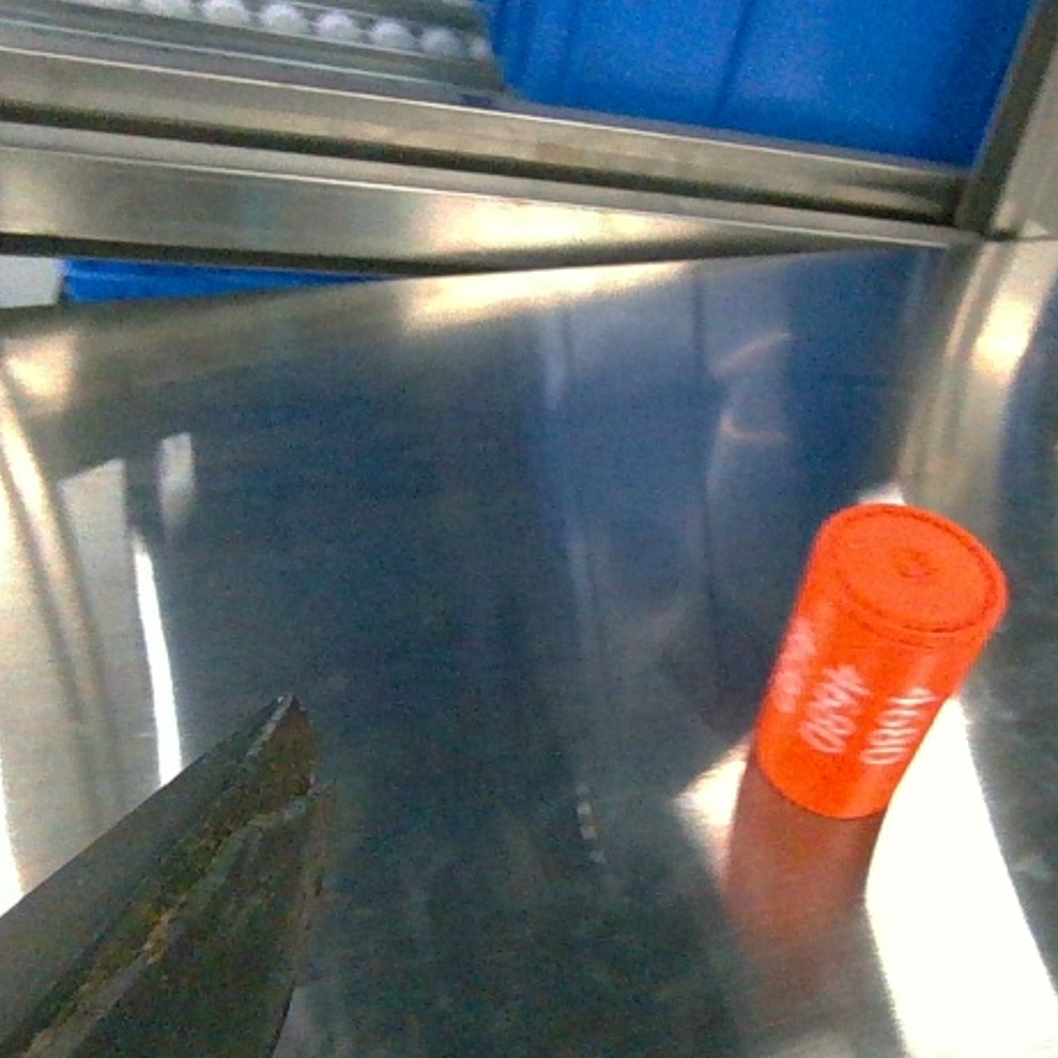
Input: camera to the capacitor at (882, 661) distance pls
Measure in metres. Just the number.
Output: 0.224
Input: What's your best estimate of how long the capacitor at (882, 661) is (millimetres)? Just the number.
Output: 93
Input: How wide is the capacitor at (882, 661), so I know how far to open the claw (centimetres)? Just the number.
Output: 4.4
